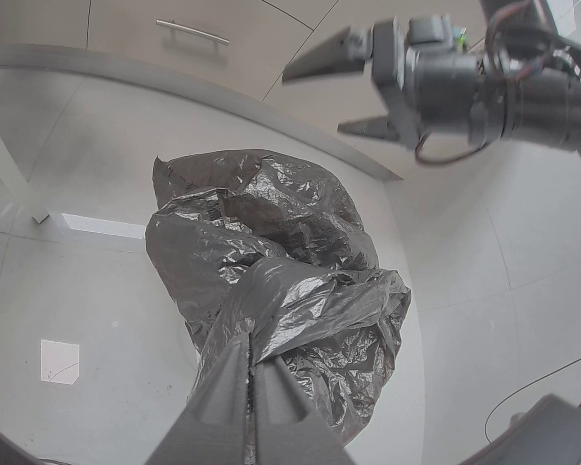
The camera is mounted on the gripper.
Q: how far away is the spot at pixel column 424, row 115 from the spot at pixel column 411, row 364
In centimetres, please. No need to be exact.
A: around 95cm
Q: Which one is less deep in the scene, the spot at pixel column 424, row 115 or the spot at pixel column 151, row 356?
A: the spot at pixel column 424, row 115
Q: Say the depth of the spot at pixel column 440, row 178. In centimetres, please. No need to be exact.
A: around 86cm
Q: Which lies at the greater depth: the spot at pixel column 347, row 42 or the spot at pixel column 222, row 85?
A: the spot at pixel column 222, row 85
